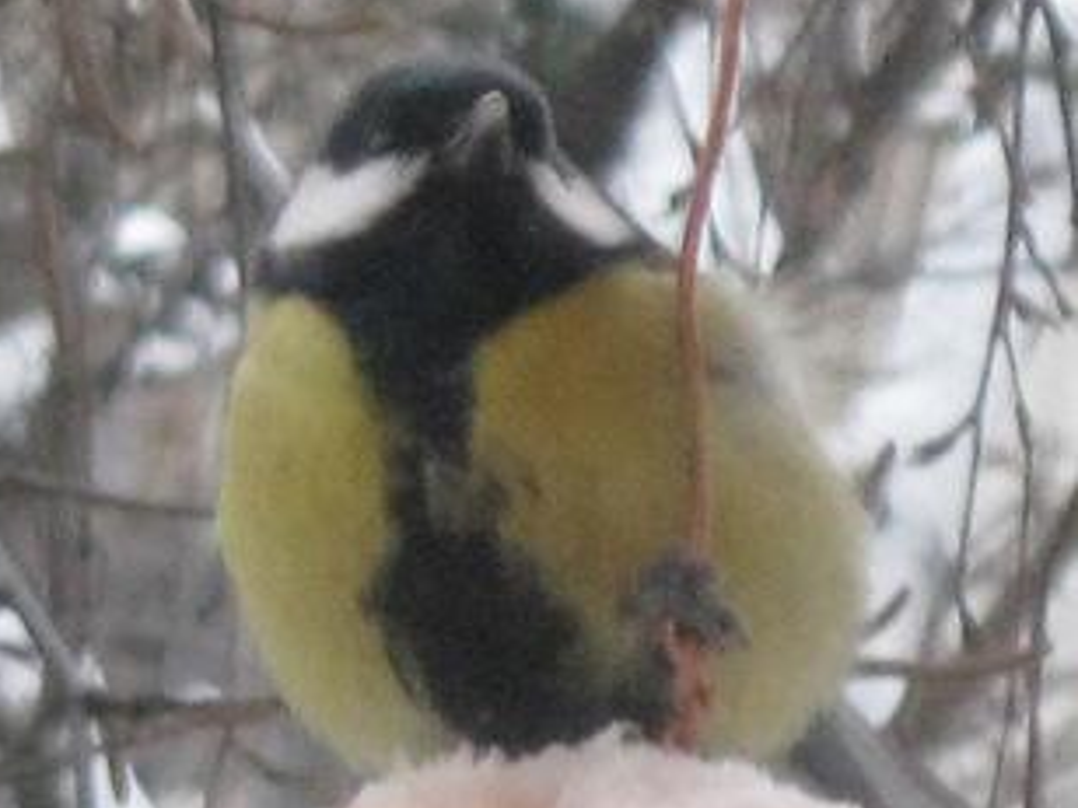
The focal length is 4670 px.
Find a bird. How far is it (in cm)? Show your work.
Location: (512, 452)
Endpoints: (316, 159), (715, 753)
Span in the image = √((715 − 316)² + (753 − 159)²) = 716 px
Physical span ≈ 7.2 cm
Distance from the camera = focal length × physical span ÷ span in the image = 4670 × 7.2 ÷ 716 = 47.0 cm
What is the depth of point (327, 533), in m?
0.471
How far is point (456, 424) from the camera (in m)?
0.466
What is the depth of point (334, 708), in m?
0.484
